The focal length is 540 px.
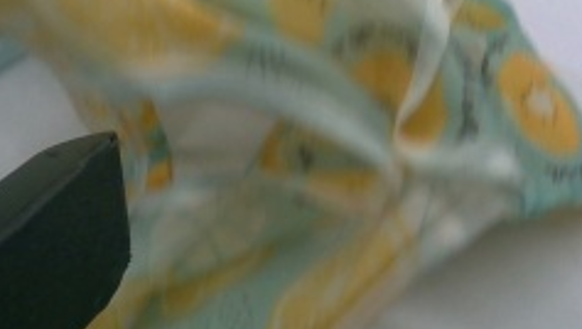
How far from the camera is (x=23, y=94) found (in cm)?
35.8

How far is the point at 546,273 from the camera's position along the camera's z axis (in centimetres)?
23.7

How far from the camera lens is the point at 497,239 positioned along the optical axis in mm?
251

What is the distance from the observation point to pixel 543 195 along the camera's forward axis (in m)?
0.24

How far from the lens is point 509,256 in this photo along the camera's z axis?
0.24m

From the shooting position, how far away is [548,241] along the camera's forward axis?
0.25 meters

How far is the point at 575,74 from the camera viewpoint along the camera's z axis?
30.1 centimetres

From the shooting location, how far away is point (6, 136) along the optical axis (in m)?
0.34

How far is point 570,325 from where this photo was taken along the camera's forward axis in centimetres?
22.2
